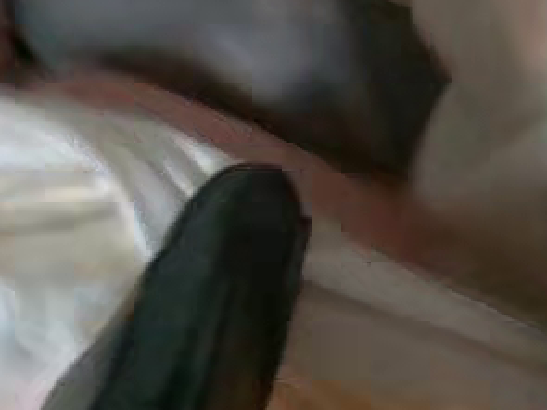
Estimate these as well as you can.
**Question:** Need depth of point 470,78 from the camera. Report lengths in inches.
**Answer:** I'd estimate 5.1 inches.

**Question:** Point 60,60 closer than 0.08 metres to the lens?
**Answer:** no

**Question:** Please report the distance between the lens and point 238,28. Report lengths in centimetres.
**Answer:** Somewhere near 16.5 centimetres.

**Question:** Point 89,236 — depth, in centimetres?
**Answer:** The camera is 9.3 centimetres from point 89,236.

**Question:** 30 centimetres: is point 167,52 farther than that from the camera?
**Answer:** no

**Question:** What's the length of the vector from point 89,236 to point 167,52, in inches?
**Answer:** Just about 3.4 inches.

